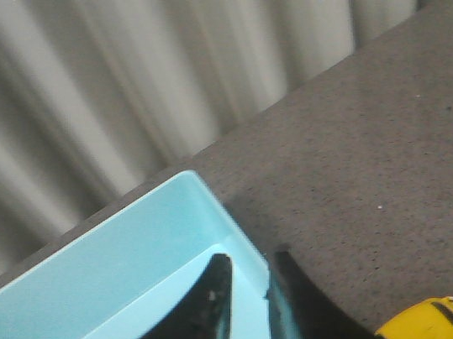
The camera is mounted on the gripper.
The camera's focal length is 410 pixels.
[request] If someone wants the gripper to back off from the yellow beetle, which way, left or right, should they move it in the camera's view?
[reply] Left.
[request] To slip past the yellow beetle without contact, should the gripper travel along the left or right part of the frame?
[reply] Left.
